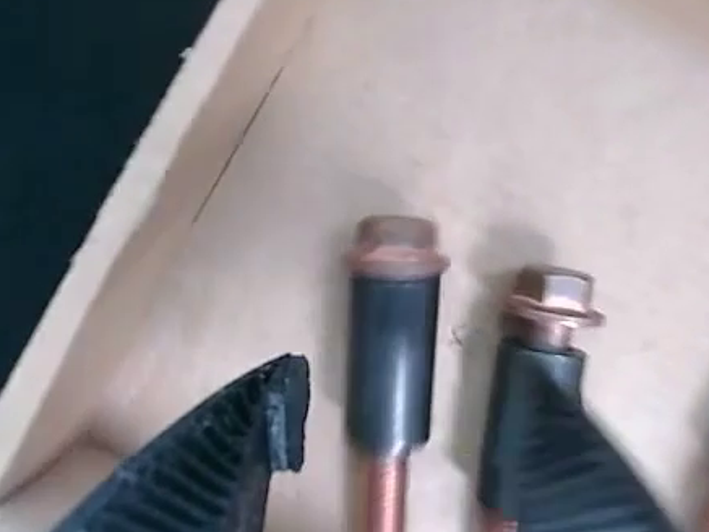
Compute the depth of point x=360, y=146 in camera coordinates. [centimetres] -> In camera coordinates, point x=360, y=146 has a depth of 15.1 cm.
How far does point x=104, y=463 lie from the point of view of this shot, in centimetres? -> From where the picture was taken, point x=104, y=463 is about 14.9 cm away.
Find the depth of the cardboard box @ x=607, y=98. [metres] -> The camera is separated from the cardboard box @ x=607, y=98 by 0.153 m.
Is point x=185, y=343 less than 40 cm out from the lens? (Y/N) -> Y
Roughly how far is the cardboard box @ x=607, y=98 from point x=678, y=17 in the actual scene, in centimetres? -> The segment joining the cardboard box @ x=607, y=98 and point x=678, y=17 has a length of 2.2 cm.
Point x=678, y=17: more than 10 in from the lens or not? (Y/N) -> N
